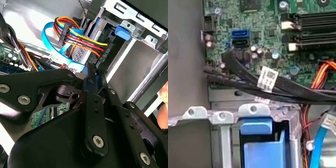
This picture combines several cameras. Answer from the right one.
Input: Can you tell how much farther the camera is from point (179, 99) than from the disk at (265, 160), in millimetres? Number only.
Output: 91
Input: At what distance from the camera does point (201, 42) appear, in millimetres? Number only.
Output: 315
Input: I'd like to know the distance between point (225, 148) and the disk at (265, 160). (in millimetres) Number only.
Output: 24
Input: closer to camera: point (325, 30) or point (255, 162)?
Output: point (255, 162)
Input: How much distance separates the camera from point (279, 121), in millimetres? Number only.
Output: 172
Input: In this picture, how far from the camera is point (204, 66), in millimetres? Number only.
Output: 318
Input: Point (225, 148) closer than 90 millimetres to the lens? Write 1 for yes and 0 for no.
Output: 0
Input: Roughly how far is point (255, 162) from point (179, 99) in the actual scene, in millimetres? Number only.
Output: 113
